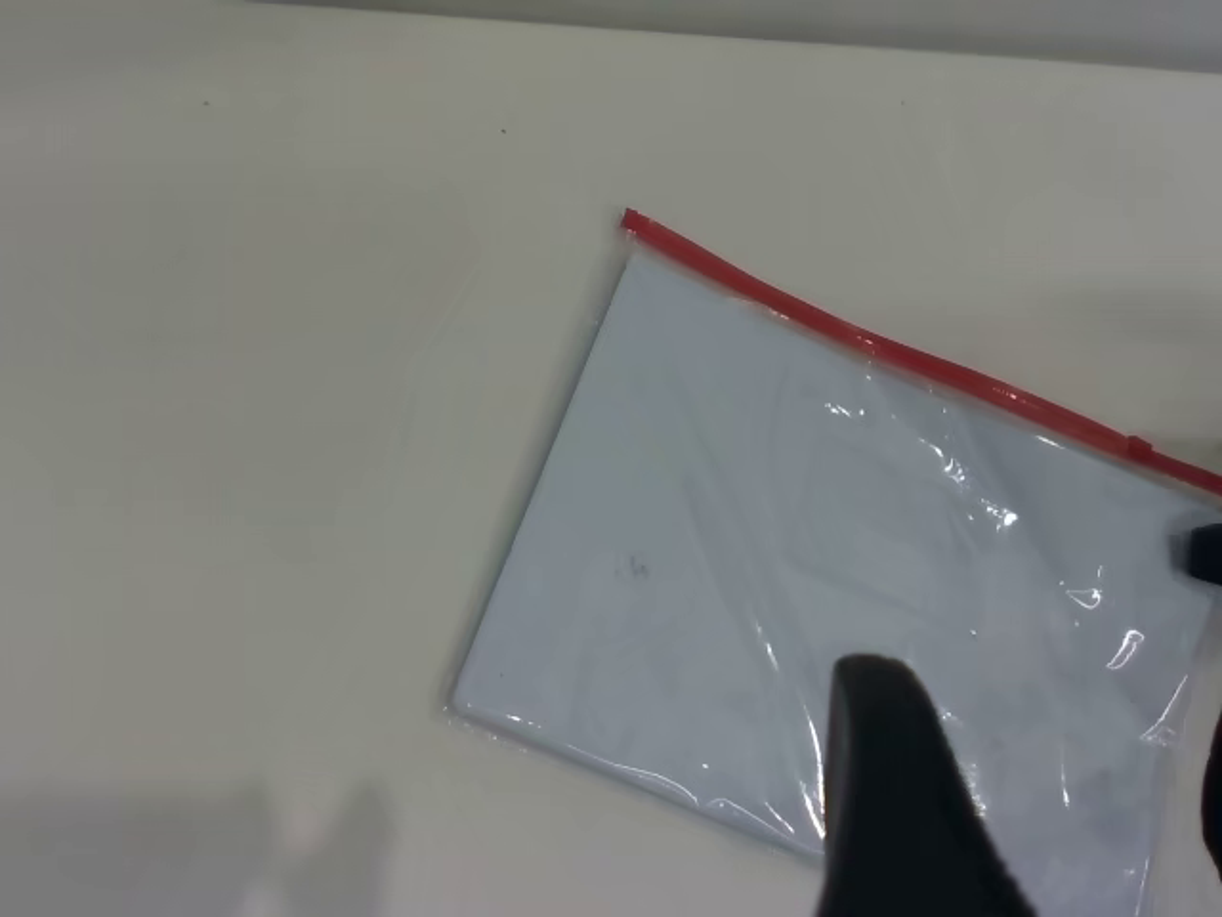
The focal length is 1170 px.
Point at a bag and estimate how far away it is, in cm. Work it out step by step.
Pixel: (764, 554)
Edge pixels: (545, 463), (1179, 721)
Size in the image = sqrt((1179 - 545)**2 + (721 - 463)**2) = 684 px
Physical size ~ 30.3 cm
Distance = focal length * physical size / size in the image = 1170 * 30.3 / 684 = 51.8 cm
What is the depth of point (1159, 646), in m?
0.528
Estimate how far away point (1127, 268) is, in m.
0.596
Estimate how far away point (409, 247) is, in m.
0.485
